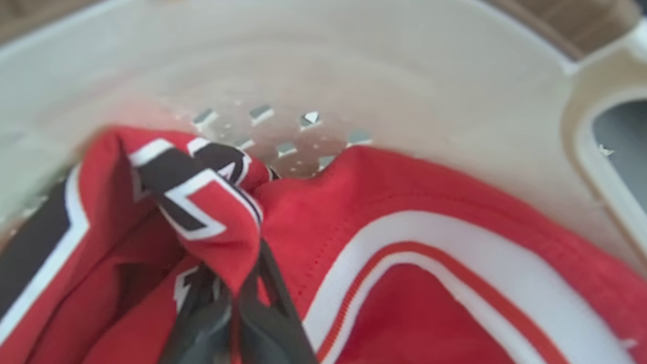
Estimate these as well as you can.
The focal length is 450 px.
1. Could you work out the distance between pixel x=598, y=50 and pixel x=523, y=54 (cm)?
1.3cm
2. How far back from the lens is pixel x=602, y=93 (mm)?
102mm
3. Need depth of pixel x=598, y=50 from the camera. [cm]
10.0cm
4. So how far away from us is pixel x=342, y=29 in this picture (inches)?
3.7in
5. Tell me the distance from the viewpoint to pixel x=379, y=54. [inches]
4.0in
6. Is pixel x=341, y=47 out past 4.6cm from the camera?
yep
